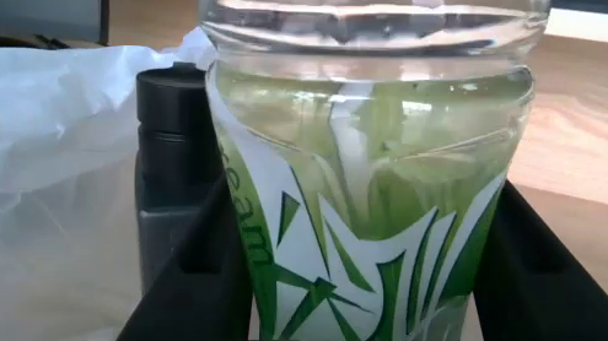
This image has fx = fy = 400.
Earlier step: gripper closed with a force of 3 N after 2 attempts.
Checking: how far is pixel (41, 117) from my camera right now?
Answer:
14 cm
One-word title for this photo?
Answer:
Grasp
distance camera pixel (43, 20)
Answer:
41 cm
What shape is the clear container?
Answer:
The clear container is roughly cylindrical.
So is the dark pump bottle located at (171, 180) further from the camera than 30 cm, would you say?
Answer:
no
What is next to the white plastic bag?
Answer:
A black bottle is next to the white plastic bag.
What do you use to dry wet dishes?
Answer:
A dish towel
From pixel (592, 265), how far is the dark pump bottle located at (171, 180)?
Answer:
33 cm
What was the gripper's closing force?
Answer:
The gripper's closing force was 3 N.
